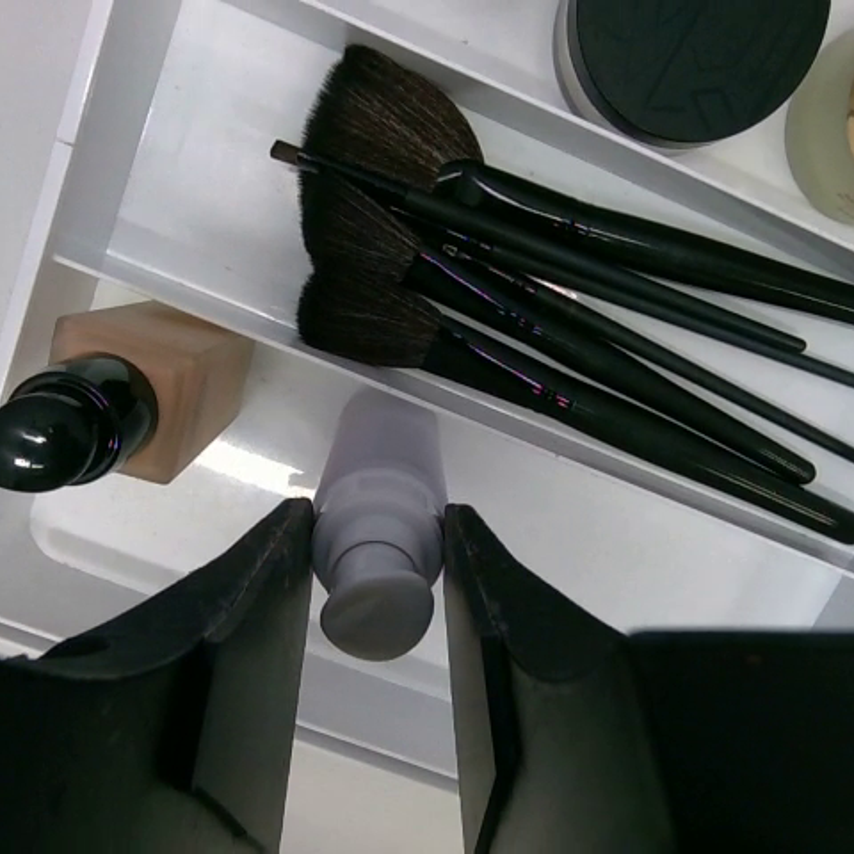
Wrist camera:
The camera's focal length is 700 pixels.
> With sorted(objs, key=lambda o: o.x), would the white tray at <111, 534> appear after or before a detection at the image's centre column?
before
> To nest the small grey bottle at <378, 449> onto the black cap at <128, 413>, which horizontal direction must the small grey bottle at <378, 449> move as the camera sees it: left or right?
left
